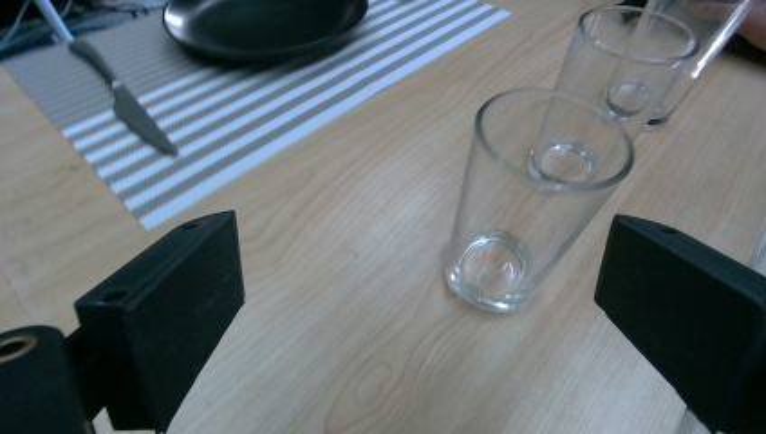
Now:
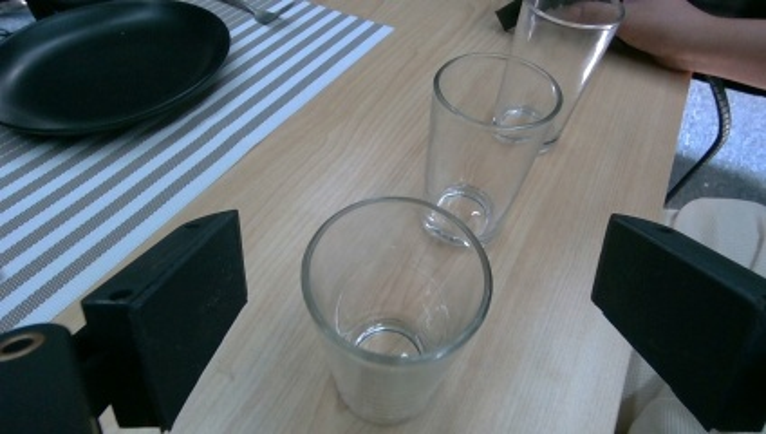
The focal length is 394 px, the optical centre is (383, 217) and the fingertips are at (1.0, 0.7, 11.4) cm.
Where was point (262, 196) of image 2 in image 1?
[386, 129]
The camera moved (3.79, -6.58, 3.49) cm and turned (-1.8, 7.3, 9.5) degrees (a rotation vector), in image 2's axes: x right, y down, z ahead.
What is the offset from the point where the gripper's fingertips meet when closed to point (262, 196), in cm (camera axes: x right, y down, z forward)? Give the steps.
Match in image 1: (386, 129)
Lens distortion: small
Without the rotation = (386, 129) rotated by (1.8, -7.3, -9.5) degrees = (320, 120)
Disparity in y = 120 - 196 = -76 px
Pixels from centre = 120 - 217 = -97 px
Depth = (focal length · move down - pixels from centre · move ahead) / disparity = (394 · (-6.58) - (-97) · 3.49) / (-76) = (-2592.52 - (-338.53)) / (-76) = -2253.99 / (-76) = 29.7 cm
Right of the camera = (x - centre x) · depth / focal length = (262 - 383) · 29.7 / 394 = -9.1 cm
Down from the camera = (y - centre y) · depth / focal length = (196 - 217) · 29.7 / 394 = -1.6 cm
From the fingertips = (right, down, depth) - fingertips = (-9.1, -1.6, 29.7) - (1.0, 0.7, 11.4) = (-10.1, -2.3, 18.3) cm
Between the fingers? no
